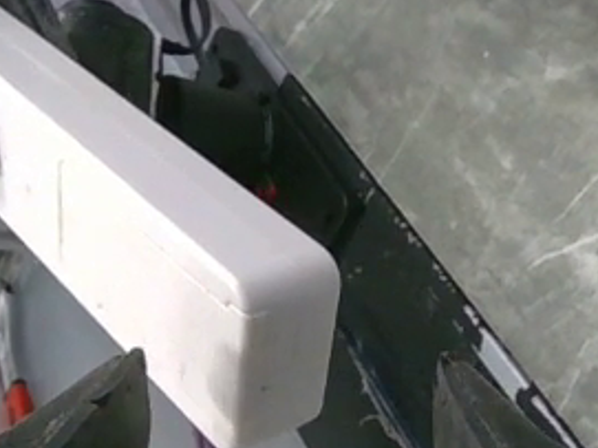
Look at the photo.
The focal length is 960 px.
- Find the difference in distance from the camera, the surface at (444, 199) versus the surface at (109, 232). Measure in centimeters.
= 24.6
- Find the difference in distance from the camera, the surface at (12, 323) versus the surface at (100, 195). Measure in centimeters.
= 68.6
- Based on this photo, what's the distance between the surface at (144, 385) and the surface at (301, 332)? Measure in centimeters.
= 2.5
